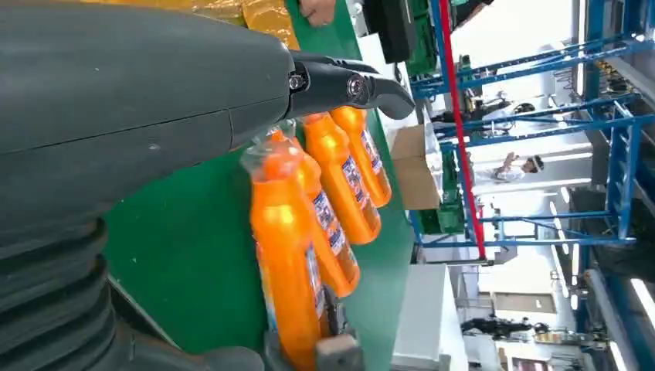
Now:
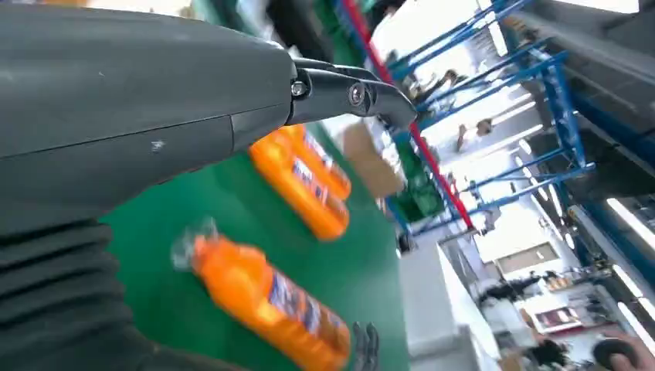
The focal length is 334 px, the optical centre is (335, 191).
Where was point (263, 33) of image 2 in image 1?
[353, 6]
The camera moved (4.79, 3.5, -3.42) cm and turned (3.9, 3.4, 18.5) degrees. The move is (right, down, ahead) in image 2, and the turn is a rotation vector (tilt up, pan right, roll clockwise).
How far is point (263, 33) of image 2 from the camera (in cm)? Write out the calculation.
Match in image 1: (353, 6)
Lens distortion: small
Without the rotation = (353, 6) rotated by (-3.9, -3.4, -18.5) degrees = (279, 41)
Parallax in x = 279 - 263 = 16 px
Pixels from centre = 279 - 335 = -56 px
Depth = (focal length * move right - pixels from centre * move ahead) / parallax = (334 * 4.79 - (-56) * (-3.42)) / 16 = (1599.86 - 191.52) / 16 = 1408.34 / 16 = 88.0 cm
